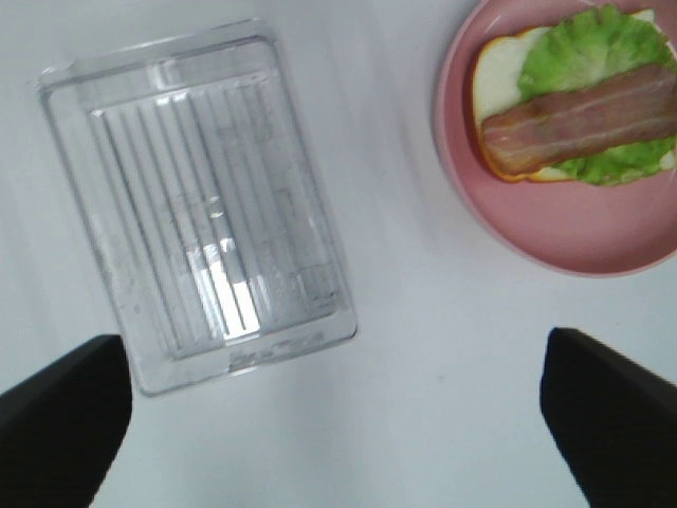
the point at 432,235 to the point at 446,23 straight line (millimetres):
144
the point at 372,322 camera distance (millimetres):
360
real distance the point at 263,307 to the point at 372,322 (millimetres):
75
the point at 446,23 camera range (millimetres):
358
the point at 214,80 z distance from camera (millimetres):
342
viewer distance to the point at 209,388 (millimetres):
350
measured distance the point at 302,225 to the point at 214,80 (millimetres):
110
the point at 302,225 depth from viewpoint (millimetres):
351
